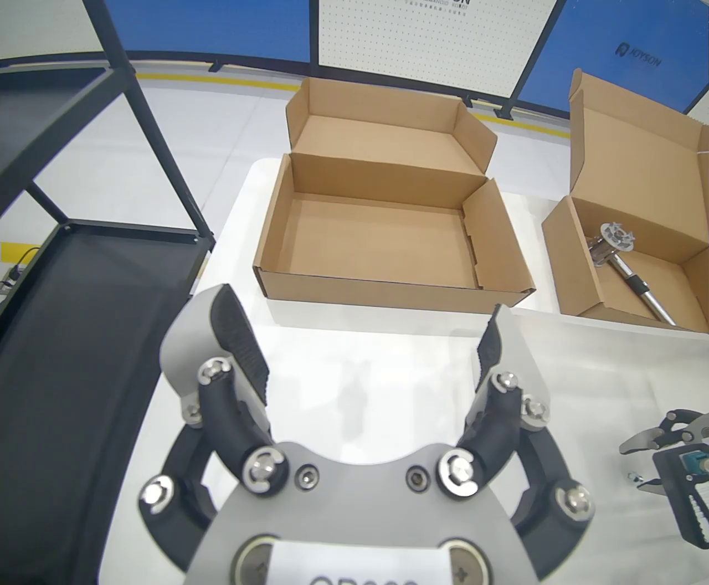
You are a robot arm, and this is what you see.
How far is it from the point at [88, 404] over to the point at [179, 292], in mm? 241mm.
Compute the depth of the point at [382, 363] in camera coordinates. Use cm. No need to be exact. 31cm.
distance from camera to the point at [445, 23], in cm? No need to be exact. 145cm.
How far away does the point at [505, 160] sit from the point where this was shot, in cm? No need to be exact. 164cm.
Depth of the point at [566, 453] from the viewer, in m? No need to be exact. 0.28m.
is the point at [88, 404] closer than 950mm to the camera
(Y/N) Y.
